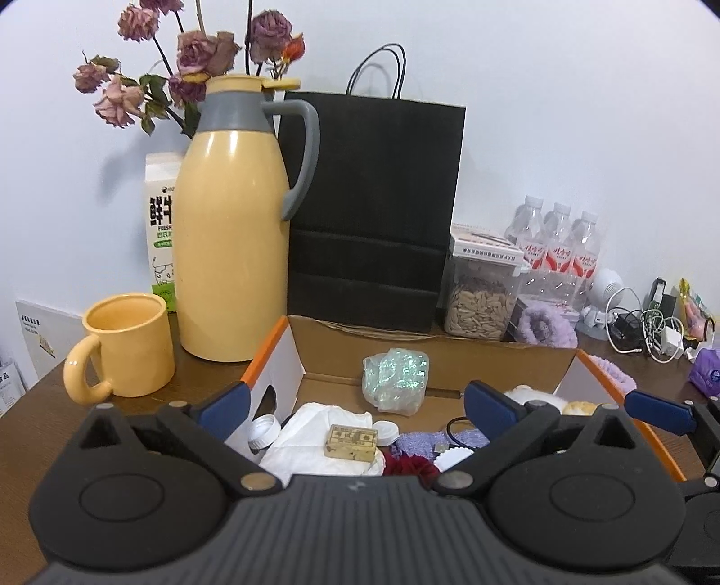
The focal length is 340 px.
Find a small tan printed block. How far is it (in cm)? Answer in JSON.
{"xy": [351, 442], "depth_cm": 20.1}
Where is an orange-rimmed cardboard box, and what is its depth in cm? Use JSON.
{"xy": [269, 344], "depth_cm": 27.6}
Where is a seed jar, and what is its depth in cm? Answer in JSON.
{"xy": [482, 293], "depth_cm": 46.7}
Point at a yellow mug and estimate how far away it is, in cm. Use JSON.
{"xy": [126, 347], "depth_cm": 25.7}
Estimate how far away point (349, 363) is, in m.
0.347
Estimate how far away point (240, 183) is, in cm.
30.6
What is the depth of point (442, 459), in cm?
23.3
